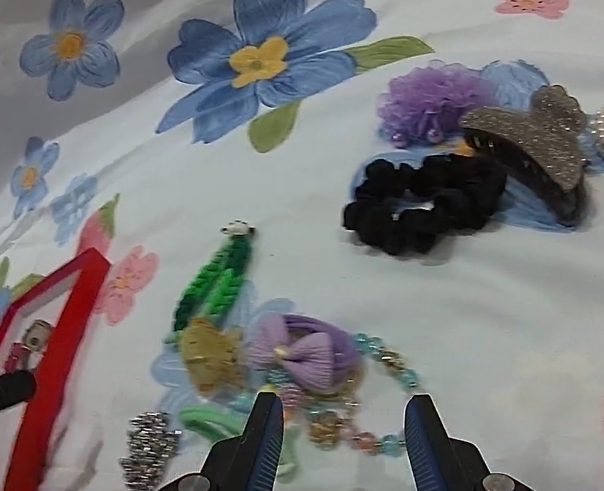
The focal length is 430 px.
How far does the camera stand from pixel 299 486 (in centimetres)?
16.0

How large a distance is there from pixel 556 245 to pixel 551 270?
1.4 centimetres

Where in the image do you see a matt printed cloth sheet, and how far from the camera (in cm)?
(467, 291), 18.2 cm

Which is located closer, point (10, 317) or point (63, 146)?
point (10, 317)

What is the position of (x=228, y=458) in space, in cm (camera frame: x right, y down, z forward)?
(-1.7, 4.8, 8.7)

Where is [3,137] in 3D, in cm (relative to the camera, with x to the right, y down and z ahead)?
(-51.4, -20.0, 58.5)

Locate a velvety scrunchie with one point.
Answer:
[419, 208]

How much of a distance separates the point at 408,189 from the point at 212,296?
0.132m

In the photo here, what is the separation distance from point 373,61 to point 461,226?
24.5 centimetres

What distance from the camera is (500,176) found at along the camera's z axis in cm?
19.2

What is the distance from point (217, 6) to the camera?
1.602ft

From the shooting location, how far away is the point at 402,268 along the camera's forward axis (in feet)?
0.687

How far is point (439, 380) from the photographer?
0.534 ft

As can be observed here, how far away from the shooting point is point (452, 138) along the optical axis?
0.266m

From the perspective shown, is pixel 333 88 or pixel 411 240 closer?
pixel 411 240

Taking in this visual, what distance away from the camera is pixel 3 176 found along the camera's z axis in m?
0.632

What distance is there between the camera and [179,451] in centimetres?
20.5

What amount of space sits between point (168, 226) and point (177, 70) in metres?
0.288

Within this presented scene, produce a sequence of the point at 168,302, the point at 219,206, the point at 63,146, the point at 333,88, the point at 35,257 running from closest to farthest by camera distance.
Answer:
the point at 168,302, the point at 219,206, the point at 333,88, the point at 35,257, the point at 63,146
